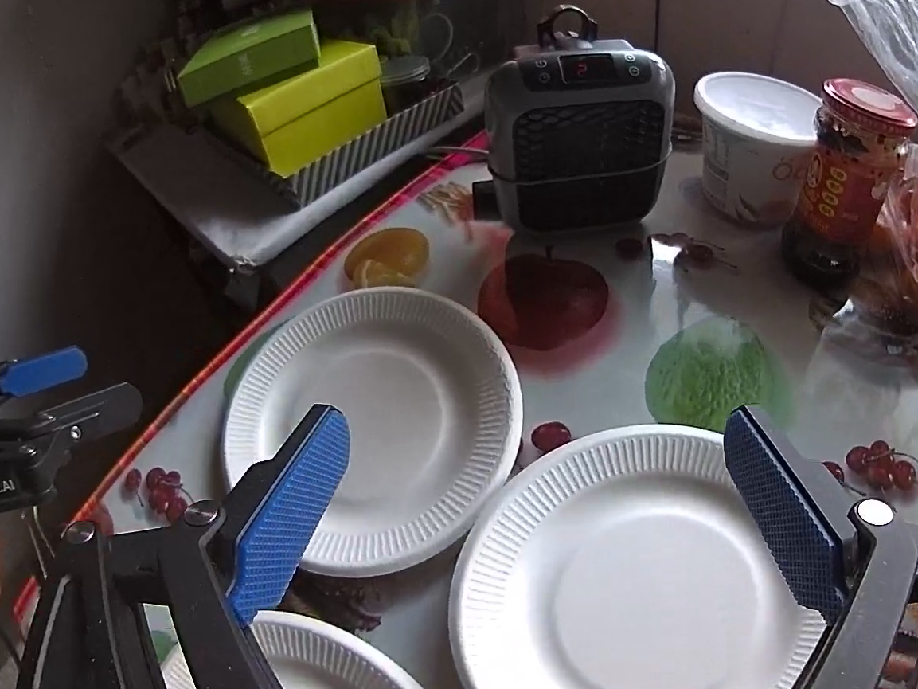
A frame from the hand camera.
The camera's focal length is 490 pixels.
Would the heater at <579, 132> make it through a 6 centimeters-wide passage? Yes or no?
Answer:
No.
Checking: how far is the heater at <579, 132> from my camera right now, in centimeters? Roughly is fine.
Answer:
28 centimeters.
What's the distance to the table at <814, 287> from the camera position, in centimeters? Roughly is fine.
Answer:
30 centimeters.
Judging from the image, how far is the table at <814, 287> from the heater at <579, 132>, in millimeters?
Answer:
195 millimeters.
